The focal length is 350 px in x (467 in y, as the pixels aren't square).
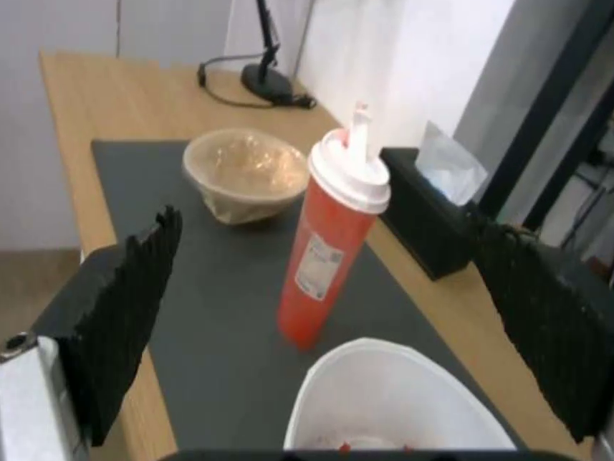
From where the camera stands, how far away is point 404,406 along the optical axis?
37.1 cm

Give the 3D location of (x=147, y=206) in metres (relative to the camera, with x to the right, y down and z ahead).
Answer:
(-0.236, -0.027, 0.508)

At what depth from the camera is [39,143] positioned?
3.612 feet

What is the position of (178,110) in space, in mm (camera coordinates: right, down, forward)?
(-272, -191, 721)

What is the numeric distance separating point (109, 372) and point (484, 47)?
775 mm

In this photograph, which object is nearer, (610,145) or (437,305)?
(437,305)

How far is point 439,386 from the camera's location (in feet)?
1.161

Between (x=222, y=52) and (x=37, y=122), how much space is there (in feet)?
2.133

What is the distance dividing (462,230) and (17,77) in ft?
4.052

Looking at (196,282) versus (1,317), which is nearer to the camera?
(196,282)

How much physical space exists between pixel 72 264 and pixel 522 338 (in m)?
1.534

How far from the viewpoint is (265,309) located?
0.457m

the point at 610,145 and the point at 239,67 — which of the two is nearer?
the point at 239,67

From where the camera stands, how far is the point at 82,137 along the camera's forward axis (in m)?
0.561

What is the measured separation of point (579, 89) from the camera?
90.8 cm

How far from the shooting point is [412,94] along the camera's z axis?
0.807 metres

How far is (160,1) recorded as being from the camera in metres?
1.129

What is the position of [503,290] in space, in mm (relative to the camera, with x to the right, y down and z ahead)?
(60, 14, 107)

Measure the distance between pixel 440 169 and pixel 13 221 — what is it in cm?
137.5

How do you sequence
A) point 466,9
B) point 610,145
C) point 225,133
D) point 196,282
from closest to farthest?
point 196,282
point 225,133
point 466,9
point 610,145

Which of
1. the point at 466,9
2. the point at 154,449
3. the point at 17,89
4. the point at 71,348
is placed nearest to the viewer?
the point at 71,348

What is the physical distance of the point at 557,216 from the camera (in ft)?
5.035

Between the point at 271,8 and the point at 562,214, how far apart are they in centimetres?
138.4
